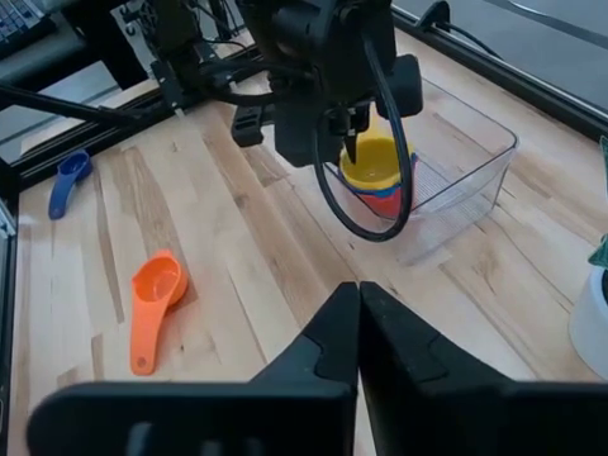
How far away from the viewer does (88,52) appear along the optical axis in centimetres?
97.5

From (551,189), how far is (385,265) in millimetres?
206

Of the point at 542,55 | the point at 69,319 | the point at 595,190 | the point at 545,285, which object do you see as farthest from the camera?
the point at 542,55

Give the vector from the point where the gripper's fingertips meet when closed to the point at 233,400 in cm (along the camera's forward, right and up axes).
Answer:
(-7.5, -2.1, 0.5)

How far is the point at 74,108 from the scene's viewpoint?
27.28 inches

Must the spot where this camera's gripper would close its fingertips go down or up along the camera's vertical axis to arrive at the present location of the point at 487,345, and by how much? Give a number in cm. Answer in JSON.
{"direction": "down", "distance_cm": 8.7}

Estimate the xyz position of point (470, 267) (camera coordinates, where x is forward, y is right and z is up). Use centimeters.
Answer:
(41.4, 17.2, -4.1)

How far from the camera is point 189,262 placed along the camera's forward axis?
1.711 feet

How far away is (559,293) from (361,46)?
0.291 m

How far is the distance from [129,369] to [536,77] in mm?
626

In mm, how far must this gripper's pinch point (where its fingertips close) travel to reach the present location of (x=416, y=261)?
344

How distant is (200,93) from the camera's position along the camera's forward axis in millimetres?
748

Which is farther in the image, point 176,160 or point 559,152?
point 176,160

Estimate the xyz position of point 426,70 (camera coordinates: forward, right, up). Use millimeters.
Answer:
(645, 196, 252)

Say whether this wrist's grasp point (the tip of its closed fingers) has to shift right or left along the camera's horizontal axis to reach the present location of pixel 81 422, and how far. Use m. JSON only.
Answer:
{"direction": "left", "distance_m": 0.033}

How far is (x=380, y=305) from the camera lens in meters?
0.088

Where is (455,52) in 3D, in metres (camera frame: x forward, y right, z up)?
(0.637, 0.240, 0.278)

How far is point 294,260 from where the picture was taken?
48.0 centimetres

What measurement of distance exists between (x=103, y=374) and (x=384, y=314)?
0.461m

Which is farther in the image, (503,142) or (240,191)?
(240,191)

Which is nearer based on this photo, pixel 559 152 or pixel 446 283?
pixel 446 283

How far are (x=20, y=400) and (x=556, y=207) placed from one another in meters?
0.625

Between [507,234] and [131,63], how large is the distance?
3.211ft

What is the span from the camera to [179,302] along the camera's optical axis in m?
0.487

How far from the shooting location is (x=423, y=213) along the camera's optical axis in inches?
13.57

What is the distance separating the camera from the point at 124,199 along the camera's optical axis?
64.0 centimetres

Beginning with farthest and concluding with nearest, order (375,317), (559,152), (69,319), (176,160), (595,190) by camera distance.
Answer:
(176,160), (69,319), (559,152), (595,190), (375,317)
